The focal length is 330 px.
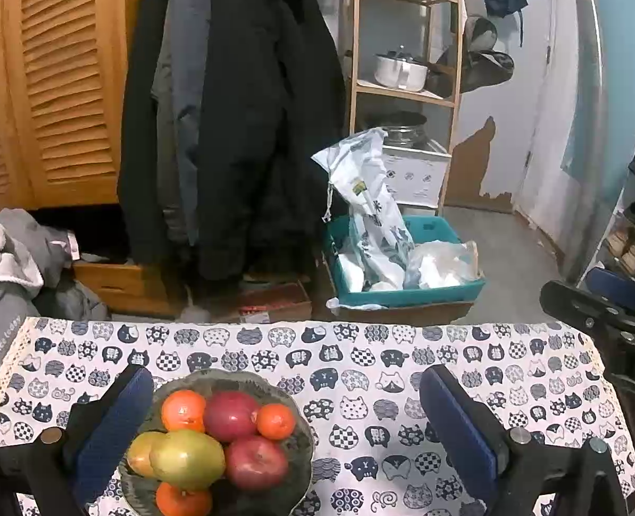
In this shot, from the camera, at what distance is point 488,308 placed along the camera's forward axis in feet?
3.740

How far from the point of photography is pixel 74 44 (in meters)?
0.437

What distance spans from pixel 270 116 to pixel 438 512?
2.236 feet

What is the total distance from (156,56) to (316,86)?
13.12 inches

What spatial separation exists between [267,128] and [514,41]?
1.614 metres

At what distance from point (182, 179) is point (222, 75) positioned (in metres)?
0.217

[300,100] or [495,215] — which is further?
[495,215]

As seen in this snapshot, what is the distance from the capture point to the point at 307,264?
91.8cm

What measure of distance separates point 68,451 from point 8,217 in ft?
2.964

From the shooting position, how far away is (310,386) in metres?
0.425

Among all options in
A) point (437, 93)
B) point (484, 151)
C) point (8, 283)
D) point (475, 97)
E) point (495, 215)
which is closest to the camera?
point (8, 283)

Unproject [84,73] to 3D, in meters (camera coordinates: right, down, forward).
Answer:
(-0.496, -0.420, 0.486)

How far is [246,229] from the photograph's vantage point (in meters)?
0.669

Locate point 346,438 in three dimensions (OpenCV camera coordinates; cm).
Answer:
(4.1, 22.5, 36.0)

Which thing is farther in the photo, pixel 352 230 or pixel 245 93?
pixel 352 230

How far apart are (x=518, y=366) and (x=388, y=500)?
0.347 m

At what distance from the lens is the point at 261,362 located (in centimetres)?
46.1

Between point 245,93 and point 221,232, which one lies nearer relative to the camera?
point 245,93

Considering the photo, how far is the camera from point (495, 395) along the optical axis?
44.4 centimetres

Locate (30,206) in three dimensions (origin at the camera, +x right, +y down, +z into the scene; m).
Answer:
(-0.820, -0.163, 0.655)

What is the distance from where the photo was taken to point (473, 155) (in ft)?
5.338

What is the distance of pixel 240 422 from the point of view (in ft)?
1.093

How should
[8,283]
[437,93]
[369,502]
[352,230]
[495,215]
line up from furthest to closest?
[495,215], [437,93], [352,230], [8,283], [369,502]
